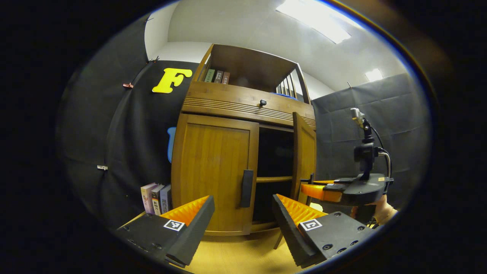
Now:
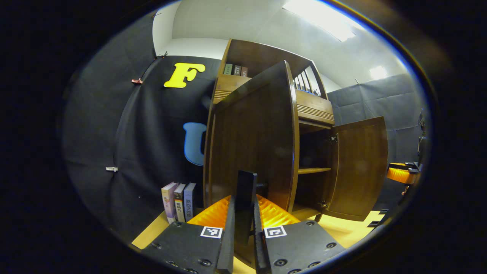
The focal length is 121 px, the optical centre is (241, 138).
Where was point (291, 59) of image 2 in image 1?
[276, 63]
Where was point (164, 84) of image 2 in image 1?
[152, 89]
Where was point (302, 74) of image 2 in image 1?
[287, 78]
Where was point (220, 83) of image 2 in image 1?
[190, 90]
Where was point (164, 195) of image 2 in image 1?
[143, 194]
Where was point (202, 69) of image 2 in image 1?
[189, 74]
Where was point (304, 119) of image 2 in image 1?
[278, 124]
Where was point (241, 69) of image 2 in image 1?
[222, 75]
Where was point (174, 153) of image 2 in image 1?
[159, 156]
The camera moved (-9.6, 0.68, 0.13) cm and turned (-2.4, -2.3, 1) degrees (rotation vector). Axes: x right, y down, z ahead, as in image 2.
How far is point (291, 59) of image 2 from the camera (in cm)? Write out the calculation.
In image 1: (276, 63)
Lens distortion: too large to triangulate
Depth ≈ 63.9 cm
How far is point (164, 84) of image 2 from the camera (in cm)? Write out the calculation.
In image 1: (152, 89)
Lens distortion: too large to triangulate
Depth ≈ 71.8 cm
